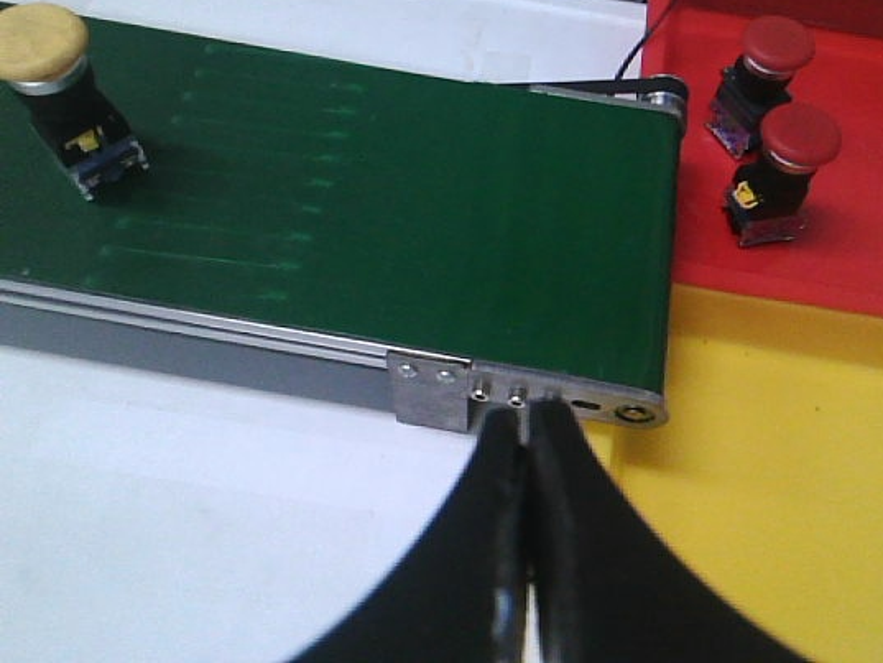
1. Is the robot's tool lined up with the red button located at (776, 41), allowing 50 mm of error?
no
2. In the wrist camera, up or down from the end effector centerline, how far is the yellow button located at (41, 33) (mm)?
40 up
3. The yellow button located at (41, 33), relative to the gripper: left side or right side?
left
